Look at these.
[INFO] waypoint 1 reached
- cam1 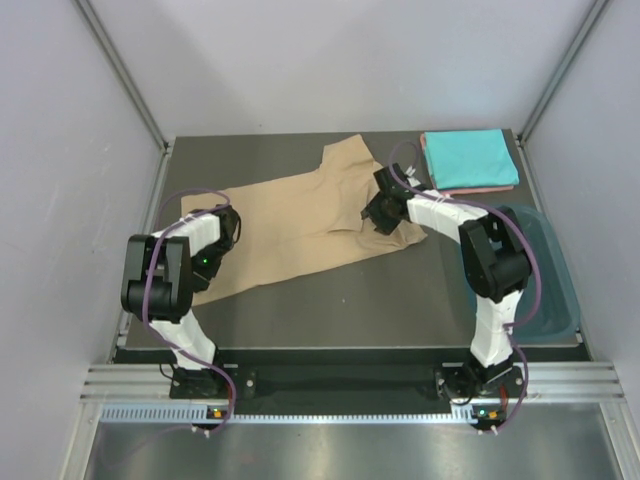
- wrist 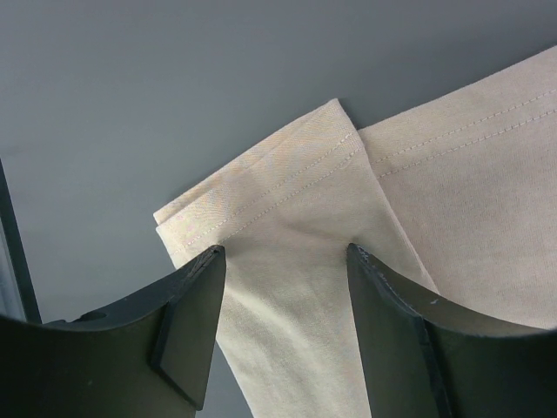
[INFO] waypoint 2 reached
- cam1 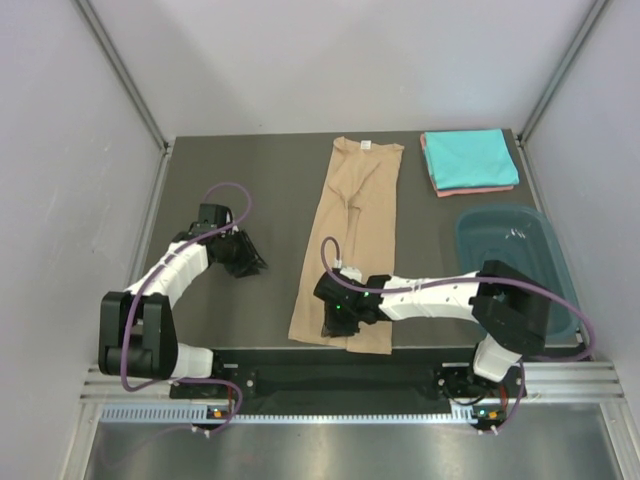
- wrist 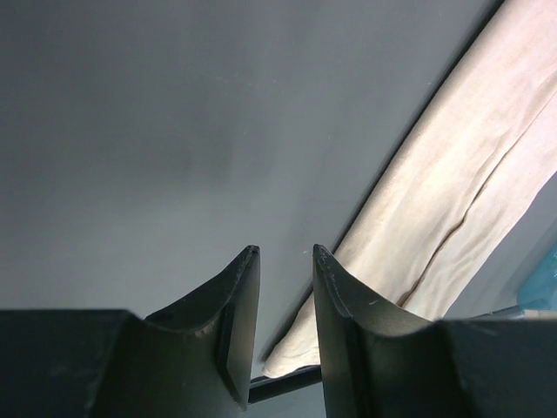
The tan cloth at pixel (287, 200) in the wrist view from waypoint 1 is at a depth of 15.5 centimeters.
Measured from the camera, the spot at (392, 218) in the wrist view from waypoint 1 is 14.4 centimeters away.
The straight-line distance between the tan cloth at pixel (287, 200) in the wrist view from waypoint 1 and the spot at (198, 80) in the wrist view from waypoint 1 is 7.1 centimeters.
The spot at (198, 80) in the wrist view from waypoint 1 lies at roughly 15.9 centimeters from the camera.
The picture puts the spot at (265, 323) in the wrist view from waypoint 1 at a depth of 16.6 centimeters.
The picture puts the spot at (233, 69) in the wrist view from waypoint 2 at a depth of 14.6 centimeters.
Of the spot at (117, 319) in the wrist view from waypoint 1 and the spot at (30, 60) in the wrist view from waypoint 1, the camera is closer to the spot at (117, 319) in the wrist view from waypoint 1.
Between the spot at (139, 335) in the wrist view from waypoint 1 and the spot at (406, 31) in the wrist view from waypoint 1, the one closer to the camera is the spot at (139, 335) in the wrist view from waypoint 1.
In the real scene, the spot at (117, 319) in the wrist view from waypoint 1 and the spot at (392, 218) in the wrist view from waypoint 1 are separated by 11.2 centimeters, point to point.
